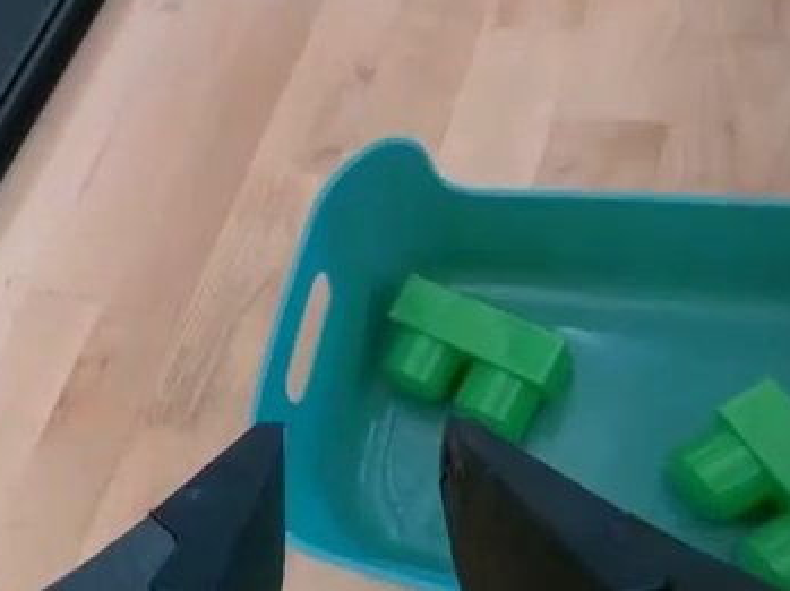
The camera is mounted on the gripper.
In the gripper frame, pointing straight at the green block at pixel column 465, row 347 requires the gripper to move down.
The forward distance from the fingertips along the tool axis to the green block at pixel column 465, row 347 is 14.6 centimetres.
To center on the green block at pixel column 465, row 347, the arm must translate right.
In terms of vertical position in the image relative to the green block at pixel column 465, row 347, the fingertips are further down.
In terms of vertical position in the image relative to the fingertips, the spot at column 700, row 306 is further up.
